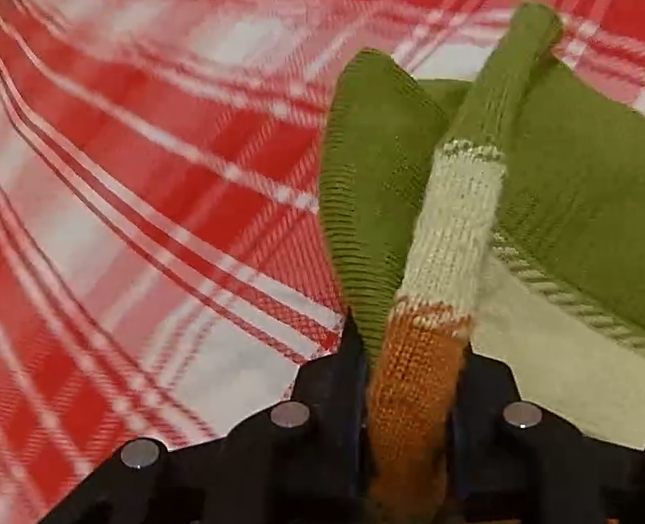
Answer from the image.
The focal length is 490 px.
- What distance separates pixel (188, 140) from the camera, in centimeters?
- 27.2 centimeters.
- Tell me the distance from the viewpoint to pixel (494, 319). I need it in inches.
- 5.5 inches.
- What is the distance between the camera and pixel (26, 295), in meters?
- 0.272 meters.
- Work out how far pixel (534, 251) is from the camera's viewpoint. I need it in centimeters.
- 14.4 centimeters.
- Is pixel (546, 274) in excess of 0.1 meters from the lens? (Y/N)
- Y.
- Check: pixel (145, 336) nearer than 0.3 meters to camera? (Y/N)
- Y.
